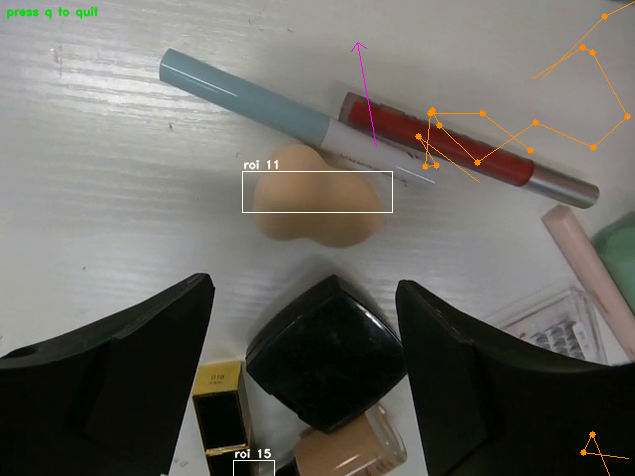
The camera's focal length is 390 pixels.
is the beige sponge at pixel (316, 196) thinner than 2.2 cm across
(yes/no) No.
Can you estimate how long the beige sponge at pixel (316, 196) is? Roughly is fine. Approximately 5 cm.
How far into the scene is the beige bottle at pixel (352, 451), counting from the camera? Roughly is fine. Estimated at 20 cm.
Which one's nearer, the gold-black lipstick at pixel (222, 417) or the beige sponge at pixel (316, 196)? The beige sponge is closest.
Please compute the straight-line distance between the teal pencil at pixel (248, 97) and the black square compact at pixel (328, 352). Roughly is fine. Straight line: 12 cm.
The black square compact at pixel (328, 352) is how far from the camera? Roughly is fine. 19 cm from the camera.
